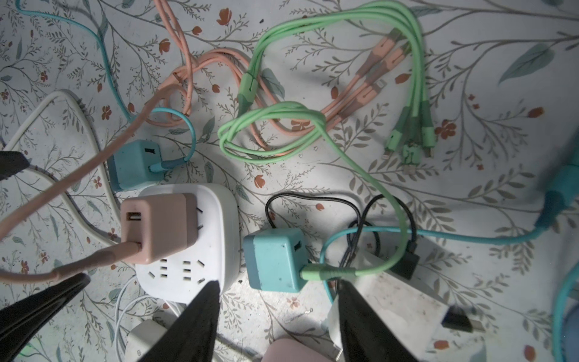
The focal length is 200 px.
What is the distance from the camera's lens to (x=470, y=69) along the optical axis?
14.4cm

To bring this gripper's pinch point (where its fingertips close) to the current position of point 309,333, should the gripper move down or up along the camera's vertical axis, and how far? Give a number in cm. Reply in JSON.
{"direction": "down", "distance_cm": 7.7}

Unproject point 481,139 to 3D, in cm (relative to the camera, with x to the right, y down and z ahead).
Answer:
(14.2, -2.4, 14.3)

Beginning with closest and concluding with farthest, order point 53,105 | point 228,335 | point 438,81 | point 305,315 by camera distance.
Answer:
point 438,81, point 305,315, point 228,335, point 53,105

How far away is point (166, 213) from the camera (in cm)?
14.2

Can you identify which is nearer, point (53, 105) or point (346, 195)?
point (346, 195)

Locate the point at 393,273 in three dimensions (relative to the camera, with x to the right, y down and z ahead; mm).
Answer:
(75, 60, 134)

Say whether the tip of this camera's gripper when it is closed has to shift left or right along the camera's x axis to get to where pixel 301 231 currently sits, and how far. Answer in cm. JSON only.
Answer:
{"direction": "right", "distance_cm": 1.8}

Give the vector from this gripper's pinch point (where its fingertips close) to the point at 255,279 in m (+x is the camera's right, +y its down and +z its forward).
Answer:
(-0.018, 0.026, 0.067)

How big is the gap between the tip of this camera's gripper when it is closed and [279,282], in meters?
0.061

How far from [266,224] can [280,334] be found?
0.093 meters

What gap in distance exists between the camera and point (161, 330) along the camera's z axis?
211 mm

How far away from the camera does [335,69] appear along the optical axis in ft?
0.557

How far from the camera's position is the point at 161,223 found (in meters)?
0.137

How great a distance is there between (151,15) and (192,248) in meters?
0.238

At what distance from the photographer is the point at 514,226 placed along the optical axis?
138 millimetres

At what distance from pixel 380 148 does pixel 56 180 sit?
0.392m

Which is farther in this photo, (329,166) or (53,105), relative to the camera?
(53,105)

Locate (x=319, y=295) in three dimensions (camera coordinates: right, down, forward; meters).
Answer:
(0.035, 0.096, 0.174)

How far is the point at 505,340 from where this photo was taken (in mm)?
139

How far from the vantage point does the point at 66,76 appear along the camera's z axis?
0.862ft

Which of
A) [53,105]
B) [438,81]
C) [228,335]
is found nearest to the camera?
[438,81]

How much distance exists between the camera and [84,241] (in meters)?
0.254

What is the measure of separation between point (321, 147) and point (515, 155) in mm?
130

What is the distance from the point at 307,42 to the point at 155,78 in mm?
167

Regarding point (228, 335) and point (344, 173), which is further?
point (228, 335)

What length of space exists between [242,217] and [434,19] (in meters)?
0.214
